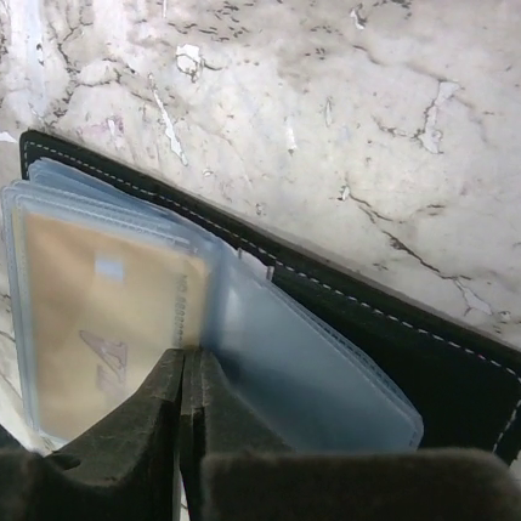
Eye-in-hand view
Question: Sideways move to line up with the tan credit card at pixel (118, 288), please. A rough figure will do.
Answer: Roughly 20 mm to the left.

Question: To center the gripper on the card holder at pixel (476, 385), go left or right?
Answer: Pretty sure it's right.

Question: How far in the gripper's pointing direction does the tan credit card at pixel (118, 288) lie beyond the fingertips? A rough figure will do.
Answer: 15 mm or so.

